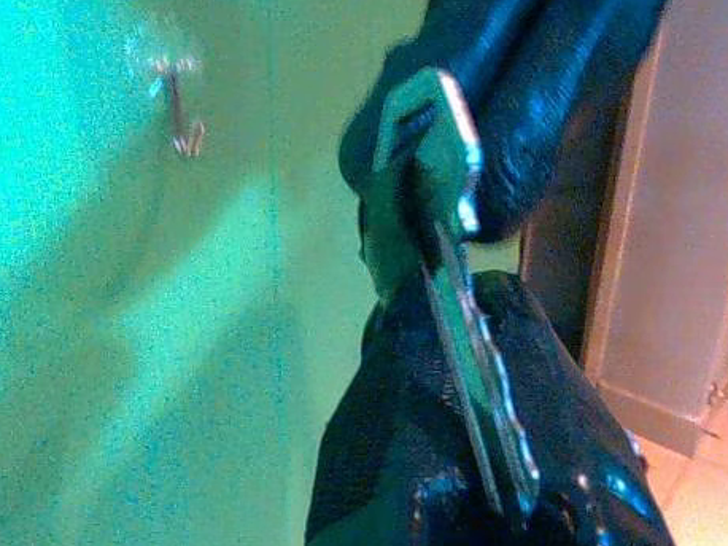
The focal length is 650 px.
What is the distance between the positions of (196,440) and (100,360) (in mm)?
56

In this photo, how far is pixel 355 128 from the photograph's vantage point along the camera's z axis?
87 millimetres

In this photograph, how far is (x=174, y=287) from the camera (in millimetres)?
213

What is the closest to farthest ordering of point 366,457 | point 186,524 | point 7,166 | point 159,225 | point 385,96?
point 366,457, point 385,96, point 7,166, point 159,225, point 186,524

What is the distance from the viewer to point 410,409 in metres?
0.065

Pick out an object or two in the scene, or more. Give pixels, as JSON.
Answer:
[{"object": "silver key", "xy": [460, 322]}]

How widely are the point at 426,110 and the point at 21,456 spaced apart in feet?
0.555

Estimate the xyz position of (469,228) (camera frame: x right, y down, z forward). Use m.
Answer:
(0.012, -0.005, 0.074)

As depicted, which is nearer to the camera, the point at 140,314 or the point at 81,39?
the point at 81,39

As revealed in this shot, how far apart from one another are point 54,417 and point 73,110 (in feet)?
0.289

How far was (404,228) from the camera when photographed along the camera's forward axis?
0.252ft

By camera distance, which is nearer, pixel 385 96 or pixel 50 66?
pixel 385 96

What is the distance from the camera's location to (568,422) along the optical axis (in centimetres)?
6.4

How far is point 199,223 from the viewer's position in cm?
21.4

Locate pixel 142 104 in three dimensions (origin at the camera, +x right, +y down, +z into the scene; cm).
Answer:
(-6.3, -4.8, 18.6)

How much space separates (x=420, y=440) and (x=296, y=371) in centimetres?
21.5

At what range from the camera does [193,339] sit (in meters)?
0.225

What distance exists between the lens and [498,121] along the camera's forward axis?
0.254 feet
